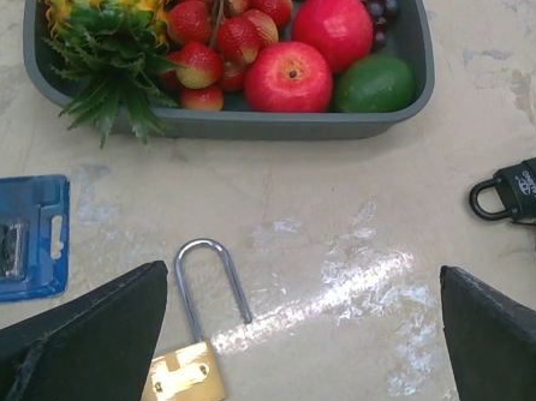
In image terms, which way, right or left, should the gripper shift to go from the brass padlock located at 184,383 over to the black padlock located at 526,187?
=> right
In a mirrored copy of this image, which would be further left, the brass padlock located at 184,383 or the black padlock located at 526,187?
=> the black padlock
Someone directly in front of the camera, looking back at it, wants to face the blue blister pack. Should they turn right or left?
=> right
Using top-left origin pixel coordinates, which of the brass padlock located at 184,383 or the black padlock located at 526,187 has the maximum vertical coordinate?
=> the brass padlock
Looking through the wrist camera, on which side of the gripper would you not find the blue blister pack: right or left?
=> right
